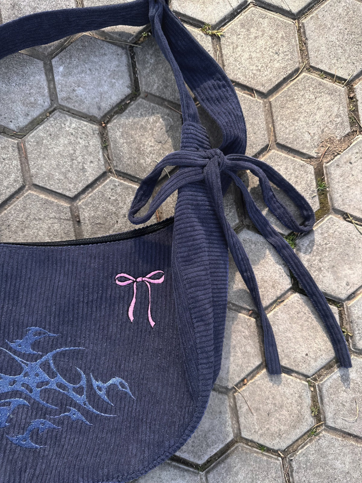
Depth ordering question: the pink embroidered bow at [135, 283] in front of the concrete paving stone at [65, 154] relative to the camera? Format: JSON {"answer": true}
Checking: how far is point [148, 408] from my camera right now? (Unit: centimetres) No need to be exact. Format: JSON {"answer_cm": 37}
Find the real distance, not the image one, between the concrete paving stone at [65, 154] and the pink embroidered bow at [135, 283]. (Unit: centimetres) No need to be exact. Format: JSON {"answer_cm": 18}
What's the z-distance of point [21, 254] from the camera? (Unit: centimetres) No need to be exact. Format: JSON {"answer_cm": 39}
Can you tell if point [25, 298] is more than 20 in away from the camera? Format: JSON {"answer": false}
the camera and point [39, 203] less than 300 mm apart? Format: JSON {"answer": false}
